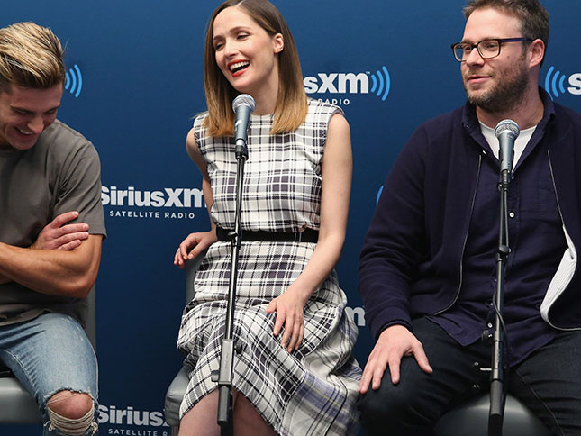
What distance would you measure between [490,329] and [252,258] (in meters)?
0.75

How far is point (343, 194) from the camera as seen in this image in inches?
102

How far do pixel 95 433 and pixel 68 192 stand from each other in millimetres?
742

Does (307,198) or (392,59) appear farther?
(392,59)

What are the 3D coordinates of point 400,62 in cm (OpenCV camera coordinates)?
(41, -59, 315)

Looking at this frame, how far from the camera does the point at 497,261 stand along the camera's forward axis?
1991 millimetres

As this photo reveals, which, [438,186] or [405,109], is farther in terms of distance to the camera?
[405,109]

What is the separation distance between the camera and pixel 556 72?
10.1 feet

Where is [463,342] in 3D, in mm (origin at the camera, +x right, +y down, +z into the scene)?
(496, 358, 2385)

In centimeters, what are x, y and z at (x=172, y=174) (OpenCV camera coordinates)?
(-47, -17, 331)

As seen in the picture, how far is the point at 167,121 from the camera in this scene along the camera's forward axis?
3294 millimetres

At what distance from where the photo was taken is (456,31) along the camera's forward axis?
10.2ft

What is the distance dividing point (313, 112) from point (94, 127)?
3.55ft

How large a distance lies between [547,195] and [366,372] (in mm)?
753

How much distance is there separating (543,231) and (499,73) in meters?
0.50

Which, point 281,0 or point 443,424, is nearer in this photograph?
point 443,424

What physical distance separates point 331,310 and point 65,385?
0.82 meters

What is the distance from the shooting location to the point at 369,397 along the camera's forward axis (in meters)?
2.27

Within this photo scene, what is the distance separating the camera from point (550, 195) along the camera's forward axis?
2.47 metres

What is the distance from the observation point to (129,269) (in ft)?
11.1

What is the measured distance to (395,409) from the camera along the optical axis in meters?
2.22
